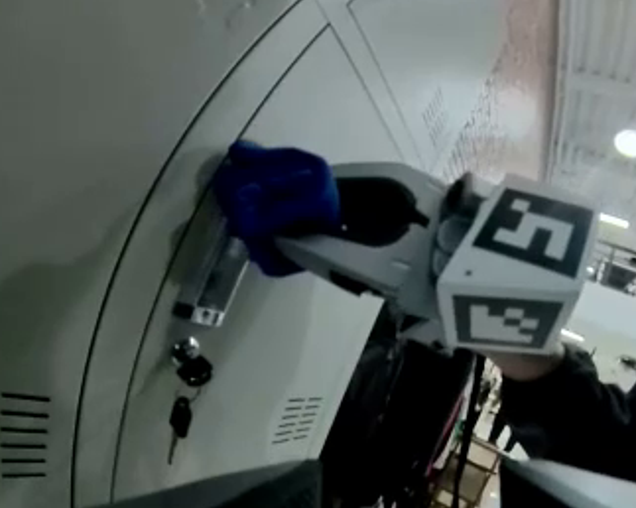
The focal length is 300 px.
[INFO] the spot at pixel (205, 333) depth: 22.4 centimetres
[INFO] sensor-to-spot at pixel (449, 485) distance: 124.0 centimetres
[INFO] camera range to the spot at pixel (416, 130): 36.9 centimetres
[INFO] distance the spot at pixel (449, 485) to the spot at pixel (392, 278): 180.6 centimetres
